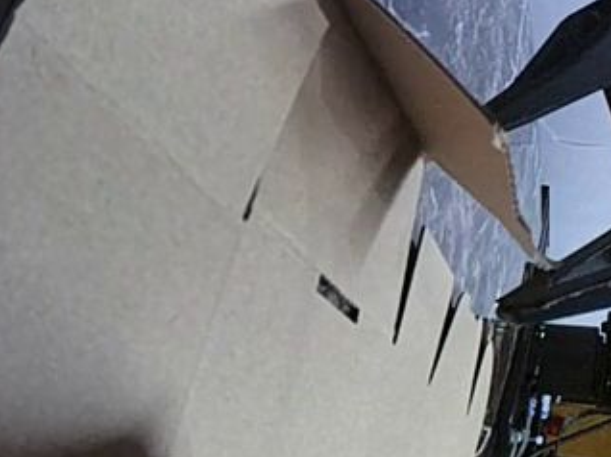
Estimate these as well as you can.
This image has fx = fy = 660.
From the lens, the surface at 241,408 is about 12.0 cm away.
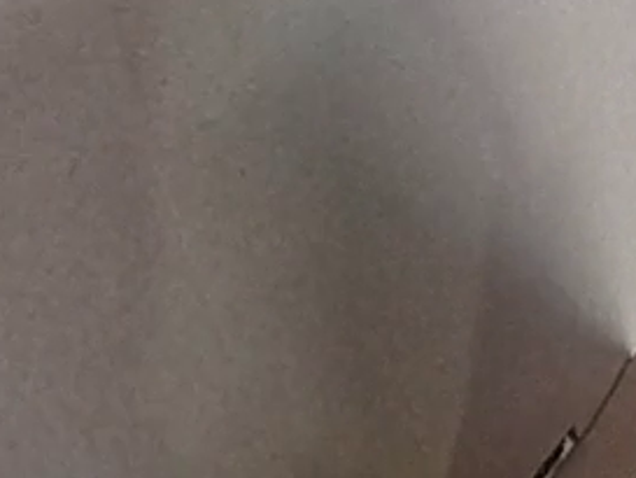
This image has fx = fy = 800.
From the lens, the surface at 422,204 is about 13.3 cm away.
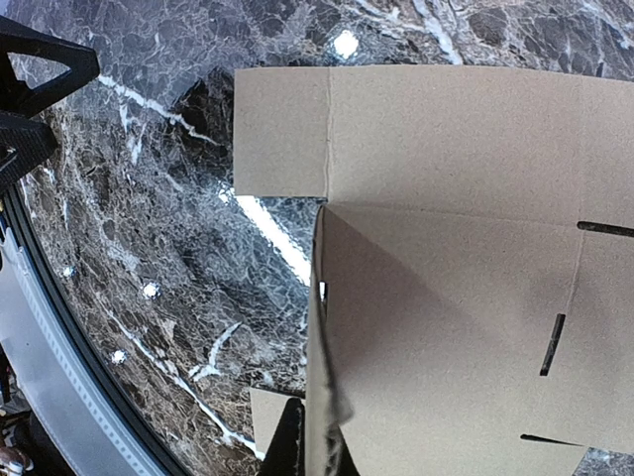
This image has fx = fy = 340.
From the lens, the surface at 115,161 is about 20.4 cm away.
